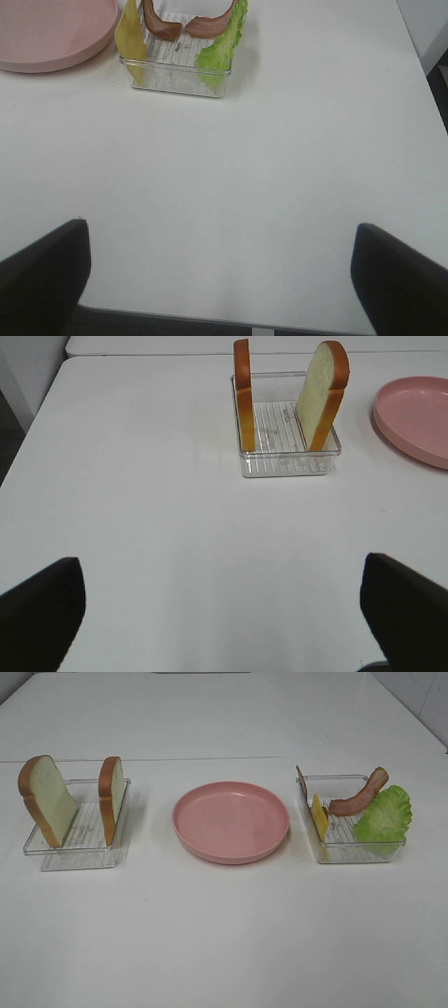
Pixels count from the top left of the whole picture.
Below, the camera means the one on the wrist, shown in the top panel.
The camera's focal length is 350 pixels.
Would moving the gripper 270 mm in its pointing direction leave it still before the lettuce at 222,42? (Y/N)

Y

